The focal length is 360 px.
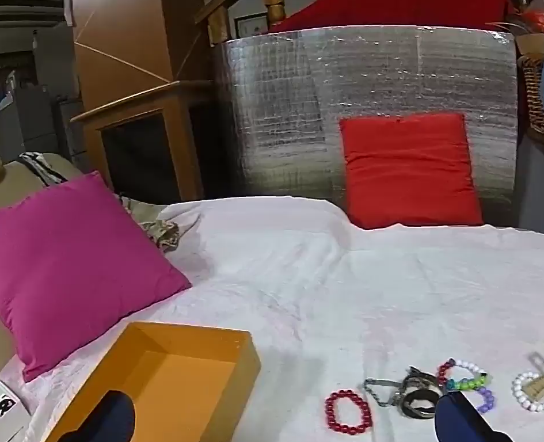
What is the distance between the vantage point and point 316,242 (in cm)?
76.6

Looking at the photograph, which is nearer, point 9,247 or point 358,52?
point 9,247

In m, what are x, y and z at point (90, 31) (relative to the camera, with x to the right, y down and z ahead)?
(-0.622, -0.697, 0.995)

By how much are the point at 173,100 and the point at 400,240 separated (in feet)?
2.517

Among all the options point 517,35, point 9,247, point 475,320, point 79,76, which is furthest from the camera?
point 79,76

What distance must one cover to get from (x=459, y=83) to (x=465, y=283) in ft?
2.473

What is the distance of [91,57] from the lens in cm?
103.0

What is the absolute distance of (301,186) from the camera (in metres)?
1.267

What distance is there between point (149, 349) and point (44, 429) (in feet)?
0.710

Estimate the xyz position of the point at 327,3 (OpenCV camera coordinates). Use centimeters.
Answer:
(17.2, -74.3, 101.5)

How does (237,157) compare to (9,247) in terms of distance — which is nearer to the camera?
(9,247)

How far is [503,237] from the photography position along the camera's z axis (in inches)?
28.51

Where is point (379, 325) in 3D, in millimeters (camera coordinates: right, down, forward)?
(158, 149, 483)

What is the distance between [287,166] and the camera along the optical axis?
125.3 cm

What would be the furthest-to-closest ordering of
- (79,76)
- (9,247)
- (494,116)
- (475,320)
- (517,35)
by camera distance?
(79,76), (494,116), (517,35), (9,247), (475,320)

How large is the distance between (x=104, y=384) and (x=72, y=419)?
0.236 ft

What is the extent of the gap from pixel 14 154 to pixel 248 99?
391.4 centimetres

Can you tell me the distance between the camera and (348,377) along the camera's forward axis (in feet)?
1.332

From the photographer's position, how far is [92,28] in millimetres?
990

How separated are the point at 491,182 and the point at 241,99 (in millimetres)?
902

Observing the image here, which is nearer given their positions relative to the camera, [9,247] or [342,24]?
[9,247]

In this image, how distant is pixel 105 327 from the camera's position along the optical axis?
0.590 meters

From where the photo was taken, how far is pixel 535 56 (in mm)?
672
